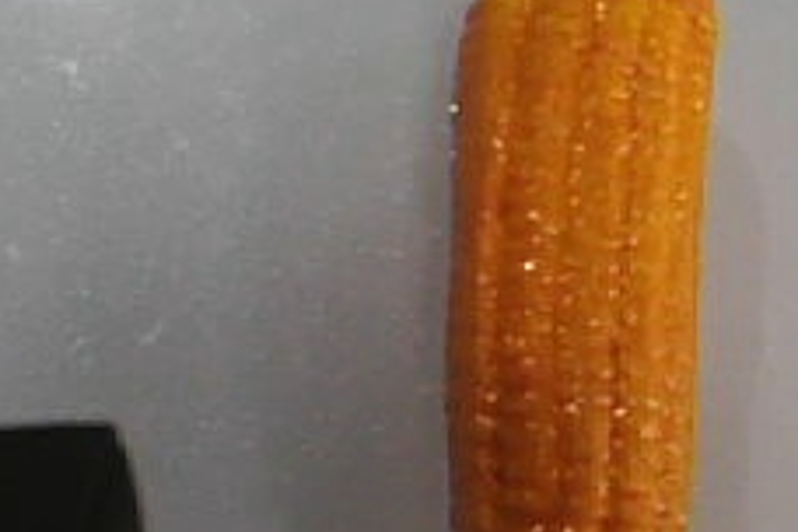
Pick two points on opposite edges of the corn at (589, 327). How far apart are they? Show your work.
Physical size ~ 3.9 cm
Endpoints: (452, 320), (693, 333)
Size in pixels = sqrt((693 - 452)**2 + (333 - 320)**2) = 241 px
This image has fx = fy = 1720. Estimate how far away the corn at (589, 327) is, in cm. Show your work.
Depth = focal length * physical size / size in pixels = 1720 * 3.9 / 241 = 27.8 cm
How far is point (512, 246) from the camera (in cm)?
27.7
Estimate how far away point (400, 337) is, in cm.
31.2
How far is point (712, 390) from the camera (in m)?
0.307
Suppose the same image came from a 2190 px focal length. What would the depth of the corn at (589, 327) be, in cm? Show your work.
Depth = focal length * physical size / size in pixels = 2190 * 3.9 / 241 = 35.4 cm
